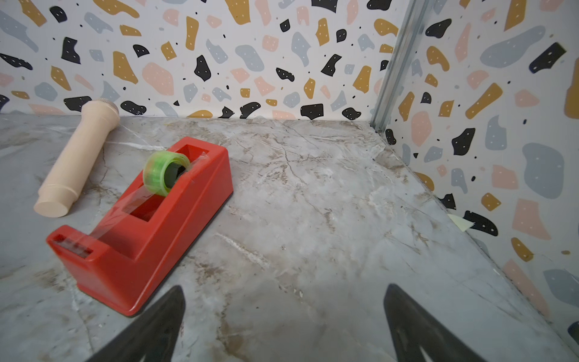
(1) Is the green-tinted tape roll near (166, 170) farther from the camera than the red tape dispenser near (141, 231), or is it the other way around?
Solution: The green-tinted tape roll, I'd say.
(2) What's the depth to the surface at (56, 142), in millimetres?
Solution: Roughly 324mm from the viewpoint.
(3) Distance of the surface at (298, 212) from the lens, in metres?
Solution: The surface at (298, 212) sits about 0.256m away.
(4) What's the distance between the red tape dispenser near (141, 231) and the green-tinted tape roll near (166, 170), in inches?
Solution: My estimate is 2.1in.
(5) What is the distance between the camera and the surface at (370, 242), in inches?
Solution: 9.1in from the camera.
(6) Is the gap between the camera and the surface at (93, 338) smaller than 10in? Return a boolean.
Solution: true
